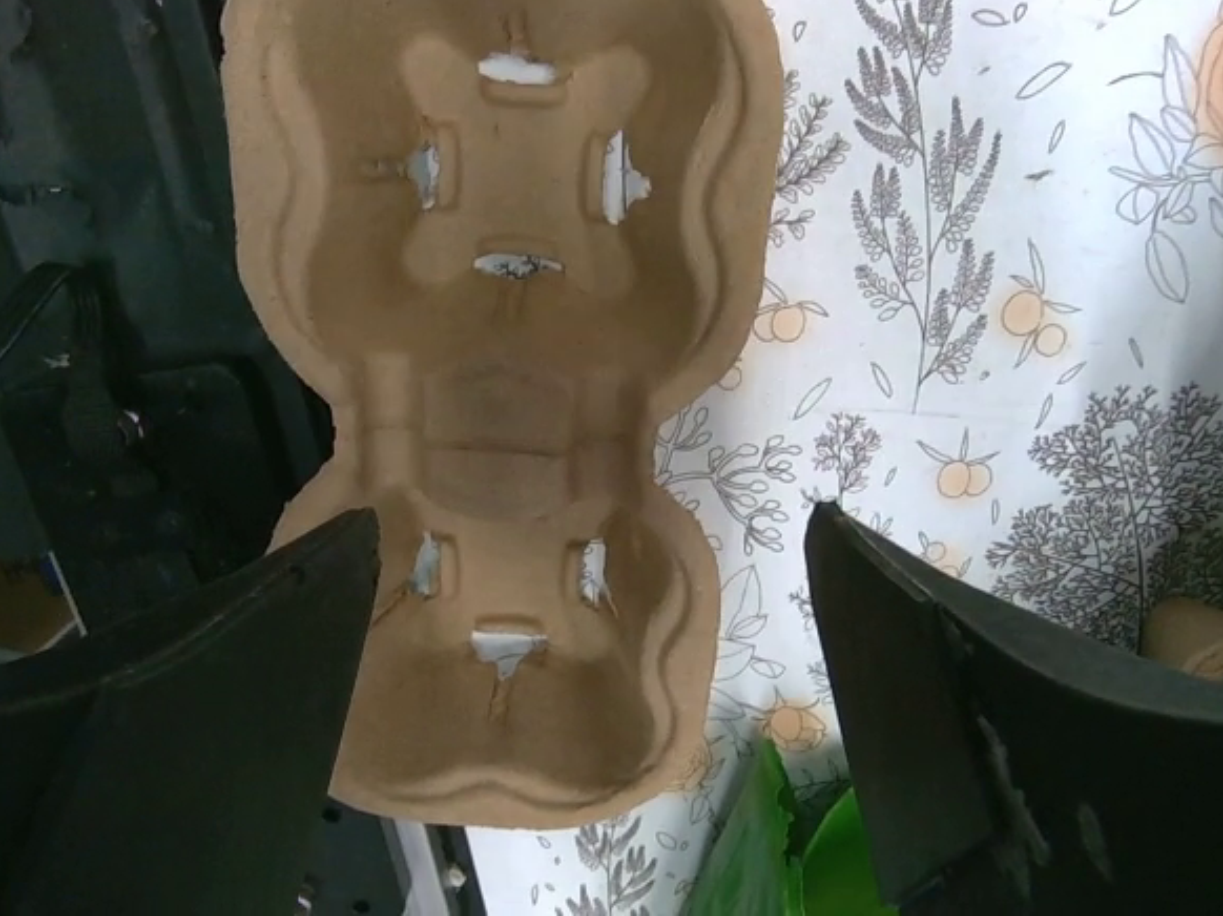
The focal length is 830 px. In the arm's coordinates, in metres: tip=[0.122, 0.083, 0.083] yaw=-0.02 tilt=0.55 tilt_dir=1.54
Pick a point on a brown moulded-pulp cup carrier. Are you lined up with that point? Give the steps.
Brown moulded-pulp cup carrier: pixel (503, 116)
Spot straight below the gripper: (593, 458)
Error right in the picture ≈ -0.021 m
Error up in the picture ≈ 0.072 m
Picture right, in the arm's axes = (cos(yaw), sin(yaw)) = (cos(-0.02), sin(-0.02)) = (1.000, -0.020)
Picture up, in the arm's axes = (-sin(yaw), cos(yaw)) = (0.020, 1.000)
Move = error right · picture right + error up · picture up = -0.021 · (1.000, -0.020) + 0.072 · (0.020, 1.000) = (-0.020, 0.072) m
New position = tip + move = (0.122, 0.083) + (-0.020, 0.072) = (0.102, 0.155) m
Length of the move = √((-0.020)² + 0.072²) = 0.075 m
Lined up (within 0.02 m)? 0.075 ≥ 0.02, so no
